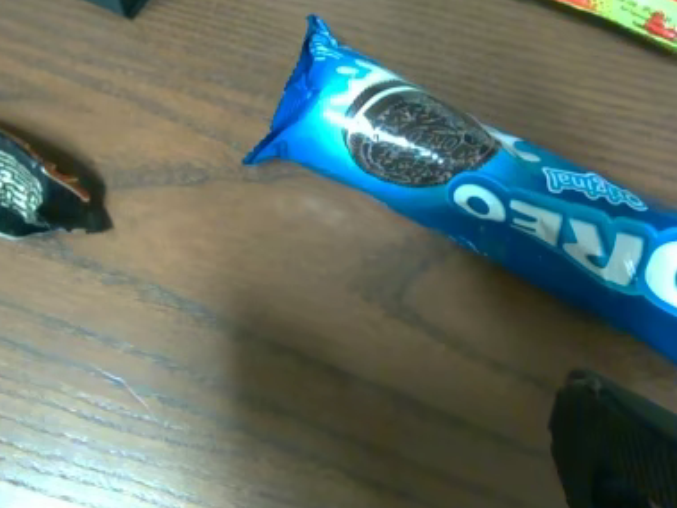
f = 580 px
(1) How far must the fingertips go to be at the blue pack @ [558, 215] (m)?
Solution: About 0.116 metres
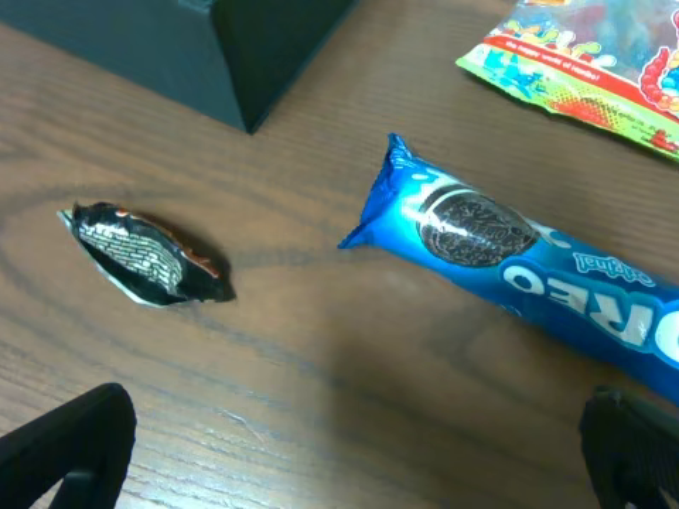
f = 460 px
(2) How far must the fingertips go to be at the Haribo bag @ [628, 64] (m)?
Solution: About 0.243 metres
